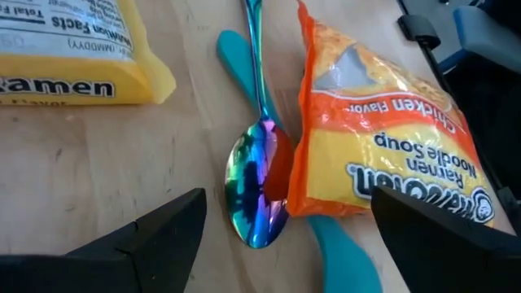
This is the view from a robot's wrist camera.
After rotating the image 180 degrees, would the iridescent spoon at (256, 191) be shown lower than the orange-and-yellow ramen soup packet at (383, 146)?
No
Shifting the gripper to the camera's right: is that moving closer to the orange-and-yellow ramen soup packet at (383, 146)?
Yes
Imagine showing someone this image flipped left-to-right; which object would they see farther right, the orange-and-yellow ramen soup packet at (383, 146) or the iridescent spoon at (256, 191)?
The iridescent spoon
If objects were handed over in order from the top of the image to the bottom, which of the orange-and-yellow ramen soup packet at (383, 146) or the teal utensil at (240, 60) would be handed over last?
The orange-and-yellow ramen soup packet
